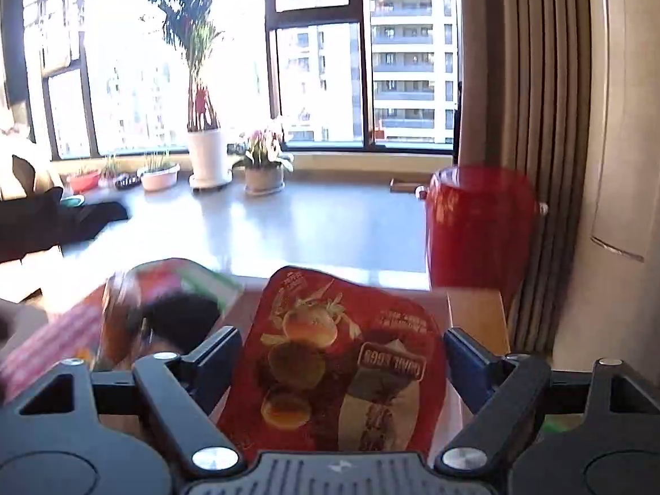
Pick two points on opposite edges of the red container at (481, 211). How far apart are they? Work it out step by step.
Physical size ~ 23.0 cm
Edges: (426, 222), (530, 242)
Size in pixels = sqrt((530 - 426)**2 + (242 - 222)**2) = 106 px
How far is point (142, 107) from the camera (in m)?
3.10
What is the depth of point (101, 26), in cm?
291.6
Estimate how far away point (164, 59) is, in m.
2.89
